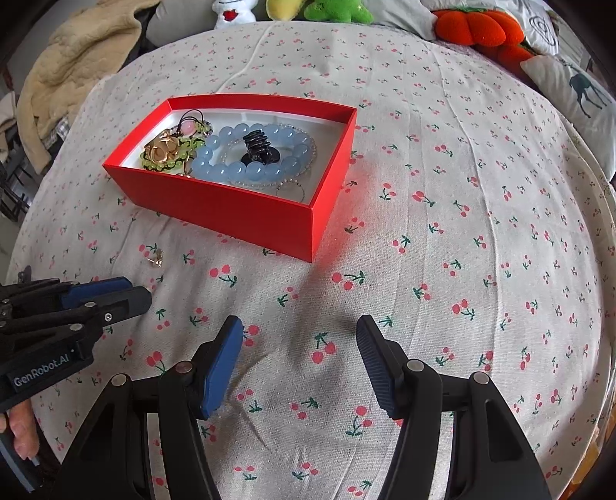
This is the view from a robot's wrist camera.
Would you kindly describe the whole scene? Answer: A surface covered with a white cloth in a cherry print holds an open box with beaded jewelry and other small accessories inside. Black gripper jaws with blue pads reach in from the bottom, and another black gripper is at the left. Colorful plush items and cushions can be seen along the far edge.
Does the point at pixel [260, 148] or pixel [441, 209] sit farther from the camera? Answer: Pixel [441, 209].
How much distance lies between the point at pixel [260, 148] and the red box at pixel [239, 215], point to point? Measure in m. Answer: Around 0.043 meters.
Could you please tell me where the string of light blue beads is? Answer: The light blue beads are inside the open red box.
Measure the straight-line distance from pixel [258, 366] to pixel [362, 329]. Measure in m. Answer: Around 0.061 meters.
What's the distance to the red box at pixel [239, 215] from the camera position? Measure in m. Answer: Around 0.127 meters.
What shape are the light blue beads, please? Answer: The light blue beads are round.
